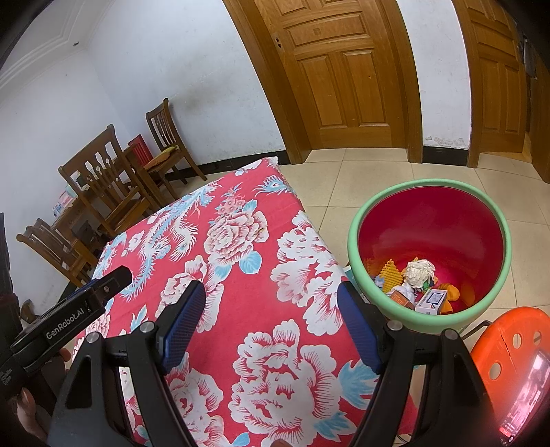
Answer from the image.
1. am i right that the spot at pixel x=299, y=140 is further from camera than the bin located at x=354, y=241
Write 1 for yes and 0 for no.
1
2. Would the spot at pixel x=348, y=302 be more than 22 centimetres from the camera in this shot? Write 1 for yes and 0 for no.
0
